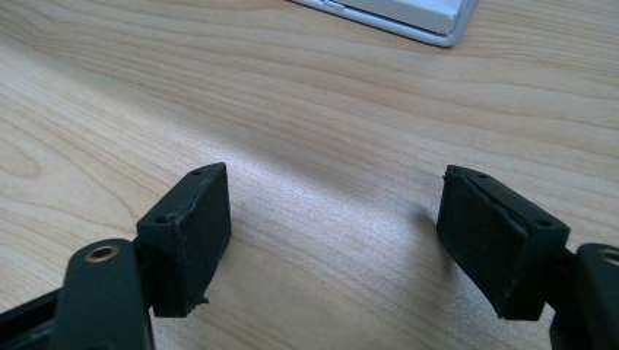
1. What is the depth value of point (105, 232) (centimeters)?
roughly 10.4 cm
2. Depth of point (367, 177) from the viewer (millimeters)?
roughly 115 mm
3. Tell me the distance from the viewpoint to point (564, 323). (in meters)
roughly 0.063 m
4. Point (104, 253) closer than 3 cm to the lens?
no
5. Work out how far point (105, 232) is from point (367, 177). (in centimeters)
roughly 9.1 cm
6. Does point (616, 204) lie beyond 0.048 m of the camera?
yes
